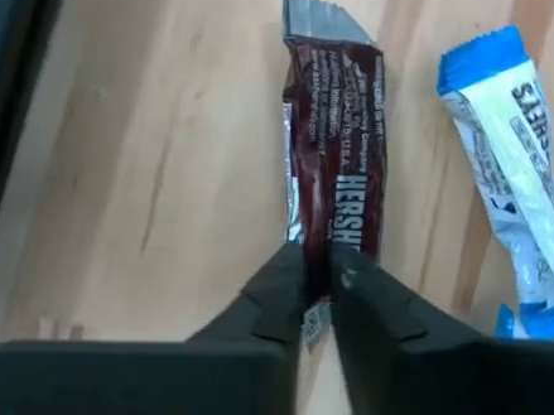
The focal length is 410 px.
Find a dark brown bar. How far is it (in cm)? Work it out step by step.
Position in the image: (336, 177)
Edge pixels: (285, 169), (385, 167)
Size in the image = sqrt((385 - 285)^2 + (169 - 167)^2) = 100 px
Actual size ≈ 2.6 cm
Distance = focal length * actual size / size in the image = 410 * 2.6 / 100 = 10.7 cm
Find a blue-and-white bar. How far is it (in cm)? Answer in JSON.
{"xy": [525, 194], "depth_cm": 10.8}
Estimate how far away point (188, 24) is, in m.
0.11
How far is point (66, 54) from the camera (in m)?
0.10
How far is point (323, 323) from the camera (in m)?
0.11
